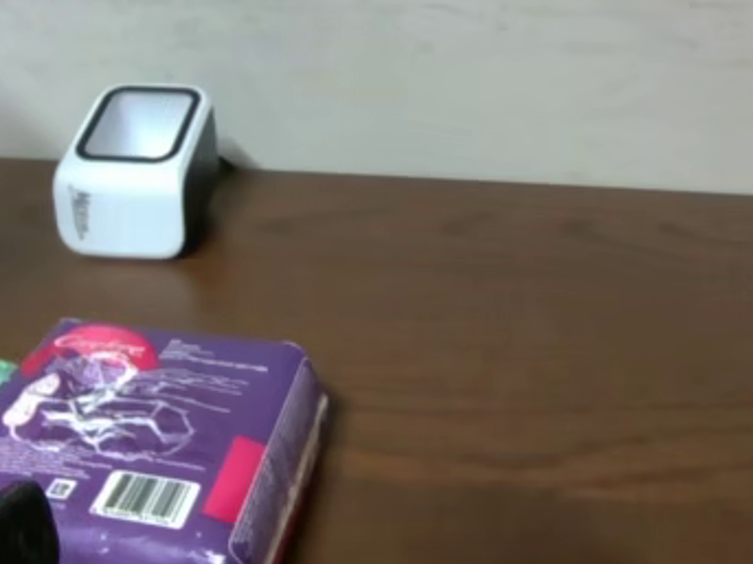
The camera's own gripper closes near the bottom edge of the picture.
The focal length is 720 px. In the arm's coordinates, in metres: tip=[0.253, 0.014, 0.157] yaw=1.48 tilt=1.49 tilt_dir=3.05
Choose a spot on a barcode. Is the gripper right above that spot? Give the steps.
Barcode: pixel (141, 497)
Spot straight below the gripper: below the image
Offset right in the image ≈ -0.086 m
Offset up in the image ≈ 0.105 m
Image right, in the arm's axes = (cos(yaw), sin(yaw)) = (cos(1.48), sin(1.48)) = (0.091, 0.996)
Image up, in the arm's axes = (-sin(yaw), cos(yaw)) = (-0.996, 0.091)
Move = offset right × image right + offset up × image up = -0.086 × (0.091, 0.996) + 0.105 × (-0.996, 0.091) = (-0.112, -0.076) m
Target = tip + move = (0.253, 0.014) + (-0.112, -0.076) = (0.141, -0.062) m
Length of the move = √((-0.112)² + (-0.076)²) = 0.135 m
Lined up (within 0.02 m)? 0.135 ≥ 0.02, so no
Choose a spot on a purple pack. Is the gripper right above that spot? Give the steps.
Purple pack: pixel (156, 424)
Spot straight below the gripper: below the image
Offset right in the image ≈ -0.091 m
Offset up in the image ≈ 0.138 m
Image right, in the arm's axes = (cos(yaw), sin(yaw)) = (cos(1.48), sin(1.48)) = (0.091, 0.996)
Image up, in the arm's axes = (-sin(yaw), cos(yaw)) = (-0.996, 0.091)
Move = offset right × image right + offset up × image up = -0.091 × (0.091, 0.996) + 0.138 × (-0.996, 0.091) = (-0.146, -0.078) m
Target = tip + move = (0.253, 0.014) + (-0.146, -0.078) = (0.107, -0.064) m
Length of the move = √((-0.146)² + (-0.078)²) = 0.166 m
Lined up (within 0.02 m)? 0.166 ≥ 0.02, so no
